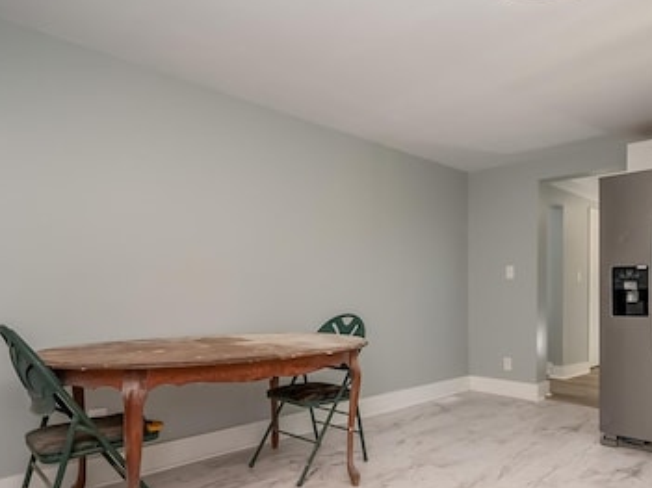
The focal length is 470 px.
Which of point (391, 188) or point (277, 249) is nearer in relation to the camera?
point (277, 249)

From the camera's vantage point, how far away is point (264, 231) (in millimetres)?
3428

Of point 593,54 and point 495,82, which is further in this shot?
point 495,82

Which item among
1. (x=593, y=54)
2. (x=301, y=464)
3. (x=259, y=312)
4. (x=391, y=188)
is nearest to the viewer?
(x=593, y=54)

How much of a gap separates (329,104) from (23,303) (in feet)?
6.77

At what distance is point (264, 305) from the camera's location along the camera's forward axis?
337cm

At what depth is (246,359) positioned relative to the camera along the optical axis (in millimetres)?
2046

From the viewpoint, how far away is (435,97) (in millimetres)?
3104

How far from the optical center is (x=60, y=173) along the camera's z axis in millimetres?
2780

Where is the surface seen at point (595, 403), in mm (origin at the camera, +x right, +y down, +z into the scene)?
(2461, 1451, 3802)

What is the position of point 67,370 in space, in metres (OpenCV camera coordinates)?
(-0.97, 0.51, 2.06)

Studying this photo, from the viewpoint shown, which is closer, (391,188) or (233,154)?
(233,154)

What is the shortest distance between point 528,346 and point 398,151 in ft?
7.10

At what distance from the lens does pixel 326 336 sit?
2.77 m

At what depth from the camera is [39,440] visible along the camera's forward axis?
2.05 meters

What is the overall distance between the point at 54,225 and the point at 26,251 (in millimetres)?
174

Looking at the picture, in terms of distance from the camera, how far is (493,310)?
14.8 feet

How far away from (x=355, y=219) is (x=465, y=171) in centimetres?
163

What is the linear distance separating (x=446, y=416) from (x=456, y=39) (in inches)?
109

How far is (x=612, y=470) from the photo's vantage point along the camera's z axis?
92.0 inches

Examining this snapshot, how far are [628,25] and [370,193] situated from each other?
2.29 meters

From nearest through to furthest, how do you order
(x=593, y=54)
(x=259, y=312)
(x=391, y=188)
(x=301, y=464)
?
1. (x=593, y=54)
2. (x=301, y=464)
3. (x=259, y=312)
4. (x=391, y=188)

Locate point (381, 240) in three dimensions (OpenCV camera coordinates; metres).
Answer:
(0.52, -0.02, 4.08)
